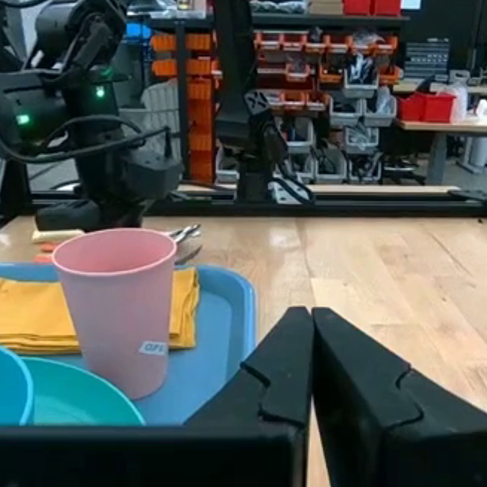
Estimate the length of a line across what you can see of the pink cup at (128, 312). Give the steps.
Actual size ≈ 6.3 cm
Edge pixels: (69, 309), (169, 315)
Size in pixels = √((169 − 69)² + (315 − 309)²) = 100 px
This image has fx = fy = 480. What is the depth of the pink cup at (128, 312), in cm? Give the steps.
Distance from the camera = focal length × actual size ÷ size in pixels = 480 × 6.3 ÷ 100 = 30.2 cm
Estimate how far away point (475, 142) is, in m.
3.516
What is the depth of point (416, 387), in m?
0.066
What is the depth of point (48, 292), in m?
0.455
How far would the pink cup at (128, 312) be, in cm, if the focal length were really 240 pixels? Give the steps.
Distance from the camera = focal length × actual size ÷ size in pixels = 240 × 6.3 ÷ 100 = 15.1 cm
